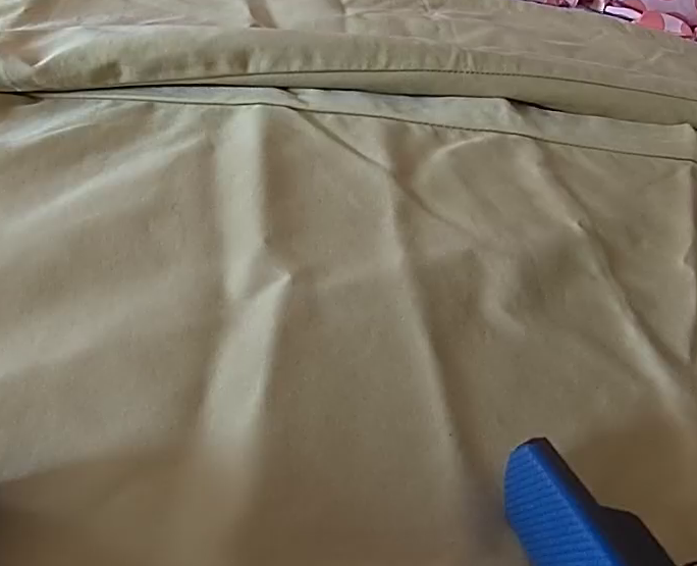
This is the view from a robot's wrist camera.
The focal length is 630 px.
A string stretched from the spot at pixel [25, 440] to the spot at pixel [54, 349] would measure 2.5 cm.
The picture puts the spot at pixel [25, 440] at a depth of 11.0 cm.
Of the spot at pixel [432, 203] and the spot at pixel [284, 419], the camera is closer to the spot at pixel [284, 419].
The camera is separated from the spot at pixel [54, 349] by 12.9 cm.
